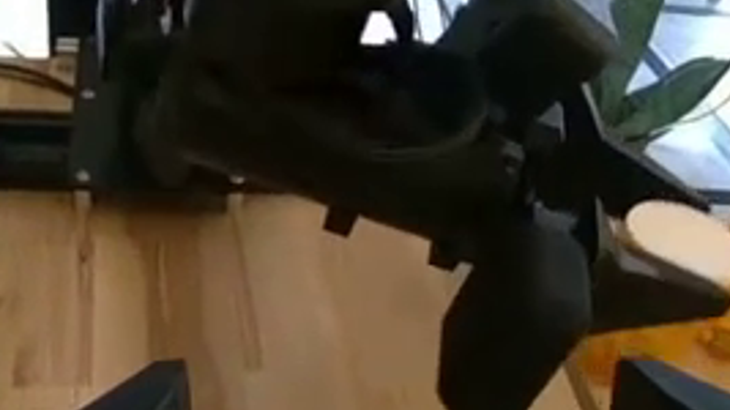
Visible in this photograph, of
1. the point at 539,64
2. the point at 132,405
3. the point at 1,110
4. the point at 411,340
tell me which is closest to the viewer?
the point at 132,405

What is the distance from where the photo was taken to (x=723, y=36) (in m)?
3.227

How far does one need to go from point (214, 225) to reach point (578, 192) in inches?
14.05

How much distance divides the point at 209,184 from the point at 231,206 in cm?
2.2

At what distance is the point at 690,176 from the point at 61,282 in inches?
86.34

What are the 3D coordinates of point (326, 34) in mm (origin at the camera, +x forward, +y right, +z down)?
(259, -11, -49)

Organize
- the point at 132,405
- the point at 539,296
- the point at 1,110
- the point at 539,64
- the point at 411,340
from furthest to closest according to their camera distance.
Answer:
the point at 1,110 → the point at 411,340 → the point at 539,64 → the point at 539,296 → the point at 132,405

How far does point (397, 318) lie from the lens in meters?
0.582

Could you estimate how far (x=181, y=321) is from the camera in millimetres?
544

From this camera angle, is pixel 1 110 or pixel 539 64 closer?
pixel 539 64

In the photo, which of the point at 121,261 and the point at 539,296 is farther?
the point at 121,261

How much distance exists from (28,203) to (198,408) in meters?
0.213

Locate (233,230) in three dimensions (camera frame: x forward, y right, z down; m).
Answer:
(0.623, -0.093, 0.019)

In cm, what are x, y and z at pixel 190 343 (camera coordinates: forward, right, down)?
(53.1, -10.7, 8.4)

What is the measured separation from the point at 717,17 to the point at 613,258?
3.380 metres

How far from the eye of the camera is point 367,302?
0.589 metres

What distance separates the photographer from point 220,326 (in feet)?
1.792

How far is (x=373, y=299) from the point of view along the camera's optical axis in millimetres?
592

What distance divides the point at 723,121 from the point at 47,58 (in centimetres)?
242.9

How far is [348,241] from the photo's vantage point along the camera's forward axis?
2.085 feet

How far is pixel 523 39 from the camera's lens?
0.943 feet

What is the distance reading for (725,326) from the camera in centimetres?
38.3
